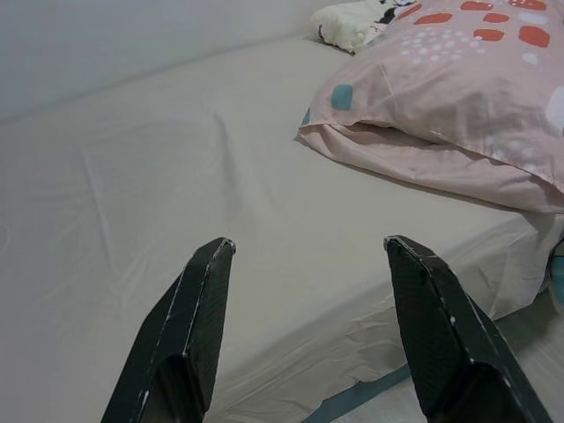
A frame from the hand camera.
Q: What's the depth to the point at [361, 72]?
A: 22.1 in
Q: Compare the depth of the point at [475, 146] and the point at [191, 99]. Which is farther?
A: the point at [191, 99]
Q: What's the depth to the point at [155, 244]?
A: 20.6 in
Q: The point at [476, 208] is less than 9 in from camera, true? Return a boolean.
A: false
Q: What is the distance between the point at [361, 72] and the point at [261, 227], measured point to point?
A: 11.7 in
